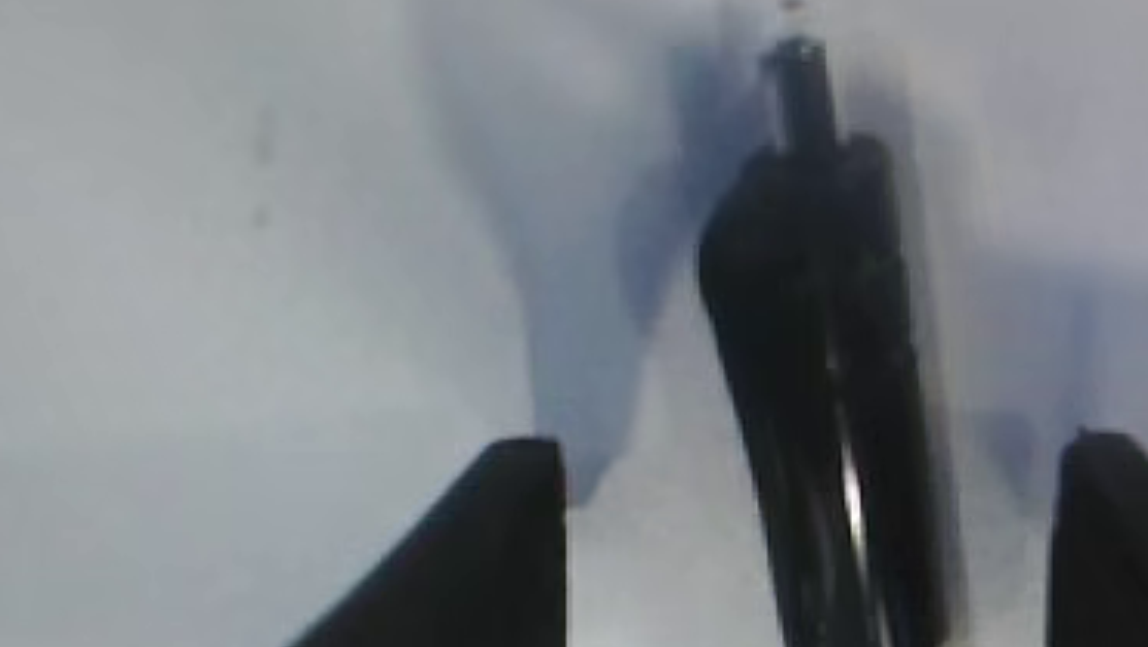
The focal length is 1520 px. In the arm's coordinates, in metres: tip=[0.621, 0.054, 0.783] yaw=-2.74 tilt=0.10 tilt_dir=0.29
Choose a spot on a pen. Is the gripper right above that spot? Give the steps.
Pen: pixel (809, 301)
Going straight down, the gripper lands at: (807, 540)
Gap right in the picture ≈ -0.001 m
Gap up in the picture ≈ 0.021 m
Picture right, in the arm's axes = (cos(yaw), sin(yaw)) = (cos(-2.74), sin(-2.74)) = (-0.920, -0.391)
Picture up, in the arm's axes = (-sin(yaw), cos(yaw)) = (0.391, -0.920)
Move = gap right × picture right + gap up × picture up = -0.001 × (-0.920, -0.391) + 0.021 × (0.391, -0.920) = (0.009, -0.019) m
New position = tip + move = (0.621, 0.054) + (0.009, -0.019) = (0.630, 0.035) m
Distance to move = √(0.009² + (-0.019)²) = 0.021 m
Lined up (within 0.02 m)? 0.021 ≥ 0.02, so no
